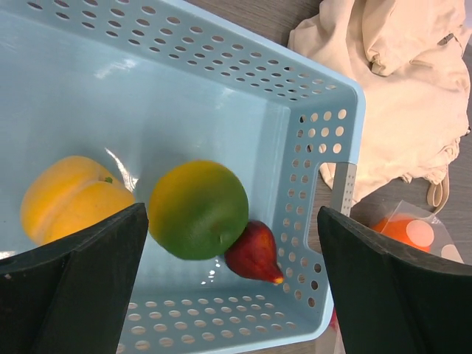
Prompt: Quick check: fingertips to the red fruit at (251,257), along the approach axis, how far?
(a) 1.1 cm (b) 4.6 cm (c) 9.6 cm (d) 2.2 cm
Response: (d) 2.2 cm

Prompt: How far do I need to slide sideways to line up with the red fruit at (251,257)?
Response: 1.6 cm right

